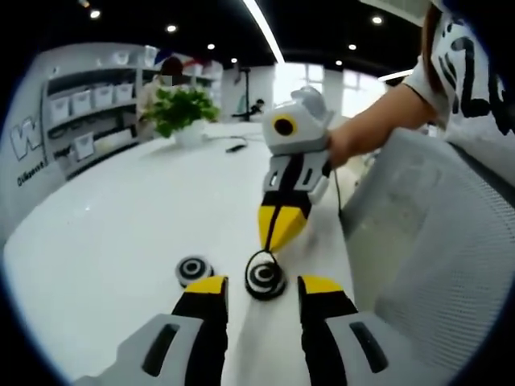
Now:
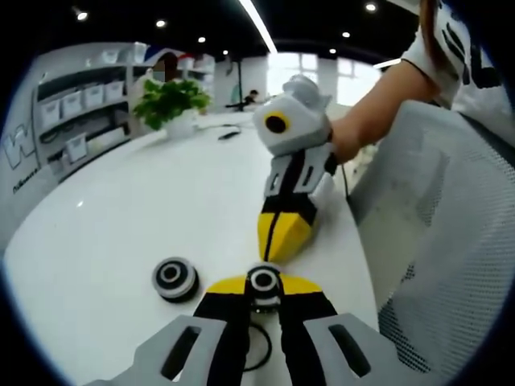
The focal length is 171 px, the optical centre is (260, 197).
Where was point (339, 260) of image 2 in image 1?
[330, 263]
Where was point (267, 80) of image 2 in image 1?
[273, 90]
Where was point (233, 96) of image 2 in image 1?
[240, 105]
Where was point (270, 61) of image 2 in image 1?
[277, 71]
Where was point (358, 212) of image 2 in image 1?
[349, 225]
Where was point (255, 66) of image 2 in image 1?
[262, 75]
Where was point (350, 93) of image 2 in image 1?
[355, 105]
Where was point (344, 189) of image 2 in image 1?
[337, 203]
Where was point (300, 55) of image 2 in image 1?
[307, 66]
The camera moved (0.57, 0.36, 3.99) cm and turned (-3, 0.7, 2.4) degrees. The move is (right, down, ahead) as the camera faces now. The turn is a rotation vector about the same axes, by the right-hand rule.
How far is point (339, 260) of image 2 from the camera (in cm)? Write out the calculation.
Same point in image 1: (330, 263)
Lens distortion: too large to triangulate
Estimated depth: about 15.2 cm
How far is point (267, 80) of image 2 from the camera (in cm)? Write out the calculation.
Same point in image 1: (273, 90)
Lens distortion: too large to triangulate
Estimated depth: about 390.9 cm
